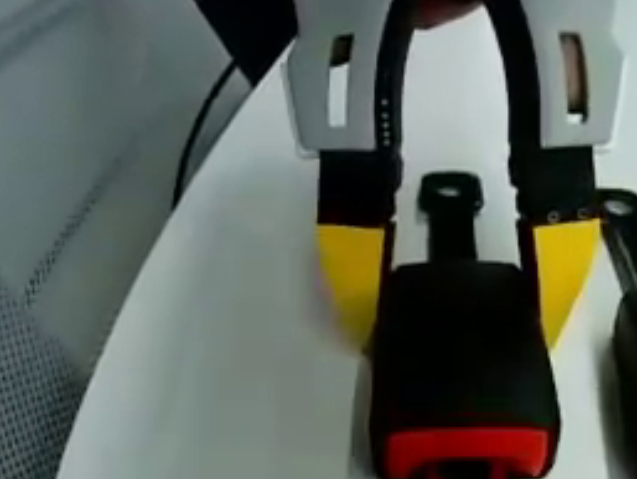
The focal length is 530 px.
What is the distance between the camera and the spot at (479,294) (inches)? -> 6.2
What is the distance between the camera and the spot at (511,358) (inches)? -> 5.3
What is the distance between the camera and the spot at (97,152) (inches)? -> 12.3
